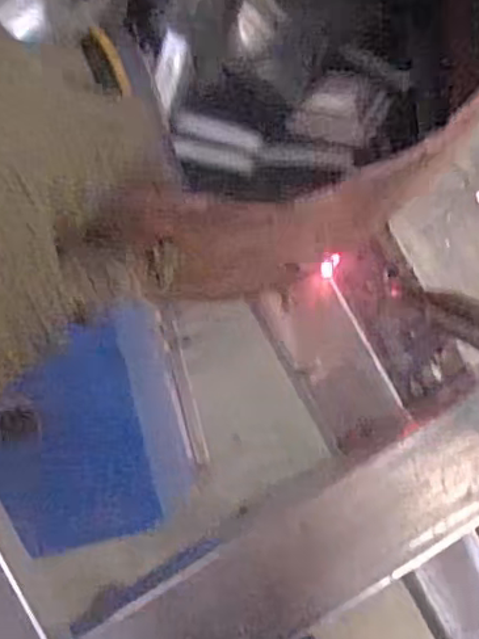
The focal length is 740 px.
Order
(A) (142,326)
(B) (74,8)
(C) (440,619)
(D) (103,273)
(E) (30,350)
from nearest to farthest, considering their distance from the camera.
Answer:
(E) (30,350)
(D) (103,273)
(B) (74,8)
(C) (440,619)
(A) (142,326)

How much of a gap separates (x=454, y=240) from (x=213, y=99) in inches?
34.76

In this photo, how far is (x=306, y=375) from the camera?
1.214 feet

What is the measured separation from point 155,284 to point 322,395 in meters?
0.147

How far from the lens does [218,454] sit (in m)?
1.114

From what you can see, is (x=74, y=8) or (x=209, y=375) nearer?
(x=74, y=8)

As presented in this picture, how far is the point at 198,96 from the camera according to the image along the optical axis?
13.13 inches

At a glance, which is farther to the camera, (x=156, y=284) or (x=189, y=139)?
(x=189, y=139)

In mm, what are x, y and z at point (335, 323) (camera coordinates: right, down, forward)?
(48, 2, 368)

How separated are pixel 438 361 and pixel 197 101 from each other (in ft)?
0.574

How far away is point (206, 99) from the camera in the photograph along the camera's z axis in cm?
33.3

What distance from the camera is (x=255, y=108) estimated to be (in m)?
0.332

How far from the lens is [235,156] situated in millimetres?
328

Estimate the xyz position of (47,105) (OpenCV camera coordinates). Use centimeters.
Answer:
(-4.8, -5.4, 18.7)

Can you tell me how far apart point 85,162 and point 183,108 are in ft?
0.496

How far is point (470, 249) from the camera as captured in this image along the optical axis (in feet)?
3.755

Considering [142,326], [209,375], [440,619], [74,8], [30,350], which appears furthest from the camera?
[209,375]

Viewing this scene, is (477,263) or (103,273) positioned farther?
(477,263)

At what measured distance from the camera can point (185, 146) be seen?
324 mm

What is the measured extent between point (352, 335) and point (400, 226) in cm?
80.3

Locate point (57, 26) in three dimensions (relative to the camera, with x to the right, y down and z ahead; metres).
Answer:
(-0.077, -0.124, 0.314)

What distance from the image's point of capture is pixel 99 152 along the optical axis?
196 mm

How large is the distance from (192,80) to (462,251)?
2.919 ft
